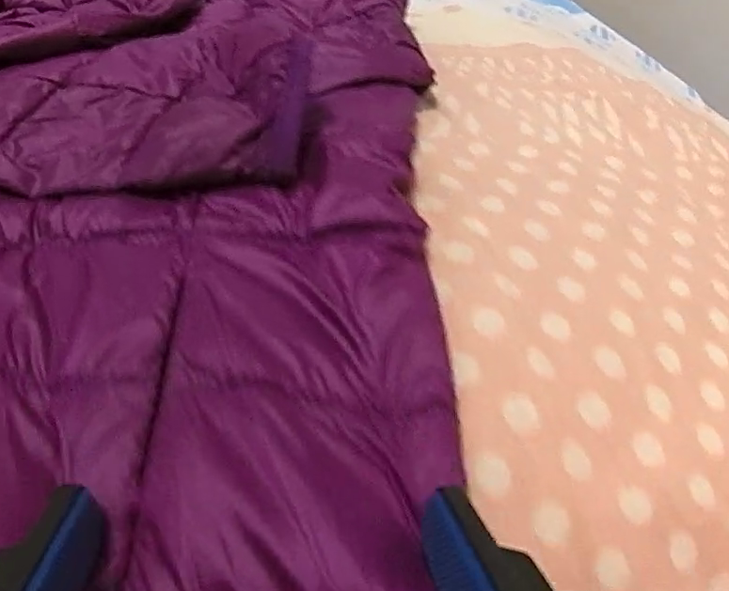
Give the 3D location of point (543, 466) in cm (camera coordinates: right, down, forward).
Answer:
(4.7, 4.2, 13.8)

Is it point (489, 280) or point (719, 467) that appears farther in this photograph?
point (489, 280)

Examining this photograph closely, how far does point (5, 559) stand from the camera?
7.2cm

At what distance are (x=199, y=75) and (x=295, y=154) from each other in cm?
8.3

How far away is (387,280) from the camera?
168mm

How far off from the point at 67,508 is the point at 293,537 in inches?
1.86

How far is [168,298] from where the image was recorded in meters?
0.15

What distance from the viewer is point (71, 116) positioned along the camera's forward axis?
20.7 centimetres

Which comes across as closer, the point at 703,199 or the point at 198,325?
the point at 198,325

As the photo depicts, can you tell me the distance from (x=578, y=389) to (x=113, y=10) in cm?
28.9

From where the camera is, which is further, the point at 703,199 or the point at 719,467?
the point at 703,199

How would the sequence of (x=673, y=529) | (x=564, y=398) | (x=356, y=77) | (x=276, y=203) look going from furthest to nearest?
(x=356, y=77), (x=276, y=203), (x=564, y=398), (x=673, y=529)

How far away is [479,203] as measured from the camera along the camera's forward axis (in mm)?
221

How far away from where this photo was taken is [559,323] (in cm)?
17.8

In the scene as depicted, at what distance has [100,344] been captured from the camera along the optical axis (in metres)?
0.14

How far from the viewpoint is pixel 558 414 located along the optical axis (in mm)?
150

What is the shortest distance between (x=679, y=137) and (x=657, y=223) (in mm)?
123

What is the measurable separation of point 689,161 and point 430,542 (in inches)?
11.23

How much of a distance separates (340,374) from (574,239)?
0.392ft

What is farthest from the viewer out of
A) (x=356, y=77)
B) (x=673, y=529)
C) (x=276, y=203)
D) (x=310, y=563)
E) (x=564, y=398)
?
(x=356, y=77)

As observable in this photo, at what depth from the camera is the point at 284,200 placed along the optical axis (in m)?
0.18

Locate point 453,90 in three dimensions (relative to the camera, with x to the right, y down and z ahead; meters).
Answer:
(0.052, -0.113, 0.306)

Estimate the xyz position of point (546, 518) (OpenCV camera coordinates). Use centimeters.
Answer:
(4.6, 5.2, 12.8)
